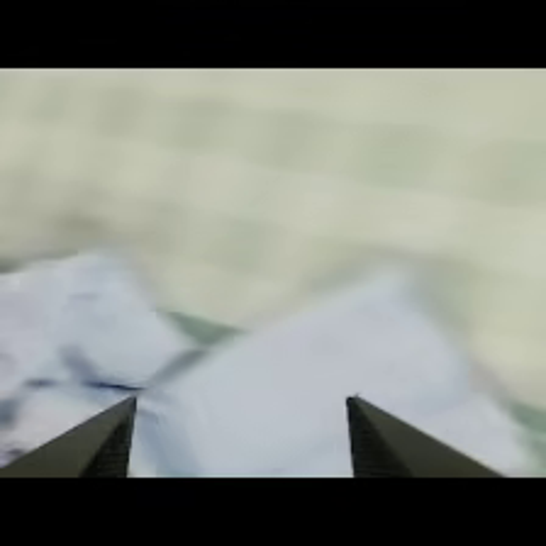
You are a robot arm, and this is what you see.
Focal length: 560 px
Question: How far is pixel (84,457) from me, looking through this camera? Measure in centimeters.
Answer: 14.6 cm

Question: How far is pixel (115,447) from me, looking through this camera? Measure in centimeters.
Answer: 17.0 cm

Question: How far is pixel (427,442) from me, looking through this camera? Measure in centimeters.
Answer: 15.3 cm

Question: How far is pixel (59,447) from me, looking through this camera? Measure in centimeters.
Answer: 14.8 cm

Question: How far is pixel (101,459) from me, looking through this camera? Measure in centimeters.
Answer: 15.6 cm

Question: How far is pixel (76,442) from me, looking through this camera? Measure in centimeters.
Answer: 15.2 cm

